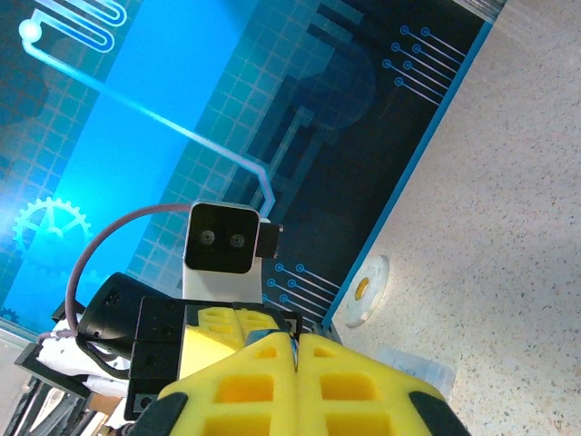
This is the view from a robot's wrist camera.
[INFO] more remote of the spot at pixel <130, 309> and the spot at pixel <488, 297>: The spot at pixel <488, 297>.
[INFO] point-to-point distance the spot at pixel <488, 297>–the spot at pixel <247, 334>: 26.1cm.
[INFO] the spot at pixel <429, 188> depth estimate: 55.4cm.
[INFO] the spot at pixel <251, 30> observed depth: 68.4cm.
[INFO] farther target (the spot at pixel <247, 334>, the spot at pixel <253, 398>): The spot at pixel <247, 334>.
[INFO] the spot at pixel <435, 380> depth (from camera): 30.7cm.
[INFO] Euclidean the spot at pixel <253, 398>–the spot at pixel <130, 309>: 22.1cm.
